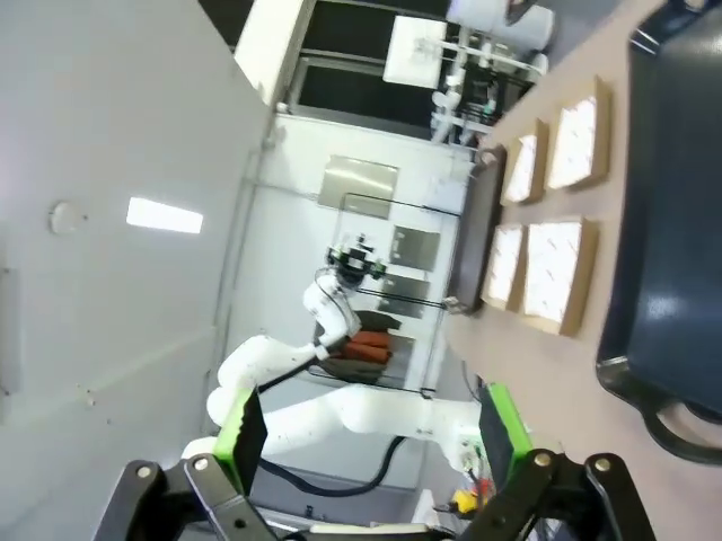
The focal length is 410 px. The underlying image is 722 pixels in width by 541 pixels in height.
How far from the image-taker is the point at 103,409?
7.541 ft

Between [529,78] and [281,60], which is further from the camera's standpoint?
[281,60]

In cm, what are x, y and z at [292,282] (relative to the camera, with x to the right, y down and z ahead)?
(-76.7, 2.0, 449.1)

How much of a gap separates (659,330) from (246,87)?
4061mm

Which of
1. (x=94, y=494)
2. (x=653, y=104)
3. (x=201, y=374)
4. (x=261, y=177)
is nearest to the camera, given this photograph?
(x=653, y=104)

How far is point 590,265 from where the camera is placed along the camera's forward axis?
43.1cm

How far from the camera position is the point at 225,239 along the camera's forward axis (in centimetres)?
404.5

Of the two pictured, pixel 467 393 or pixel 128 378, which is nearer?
pixel 128 378

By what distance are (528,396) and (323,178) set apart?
4231 millimetres

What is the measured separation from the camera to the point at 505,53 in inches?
116.41

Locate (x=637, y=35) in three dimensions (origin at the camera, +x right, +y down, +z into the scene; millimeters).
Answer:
(298, -265, 312)

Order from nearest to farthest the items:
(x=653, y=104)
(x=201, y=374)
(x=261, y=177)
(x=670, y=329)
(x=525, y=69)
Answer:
(x=670, y=329), (x=653, y=104), (x=525, y=69), (x=201, y=374), (x=261, y=177)

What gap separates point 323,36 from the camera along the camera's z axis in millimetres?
4588

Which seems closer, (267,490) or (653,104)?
(653,104)

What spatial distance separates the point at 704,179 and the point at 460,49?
3253mm

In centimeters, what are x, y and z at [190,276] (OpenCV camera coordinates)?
(-151.9, -3.4, 340.7)

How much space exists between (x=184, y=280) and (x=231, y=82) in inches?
70.70

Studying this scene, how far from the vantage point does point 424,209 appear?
4.447m

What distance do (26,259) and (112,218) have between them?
0.725m

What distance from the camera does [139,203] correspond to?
2405mm

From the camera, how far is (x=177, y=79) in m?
2.406

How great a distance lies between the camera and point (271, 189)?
4.520m

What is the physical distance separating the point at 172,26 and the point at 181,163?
105.8 cm
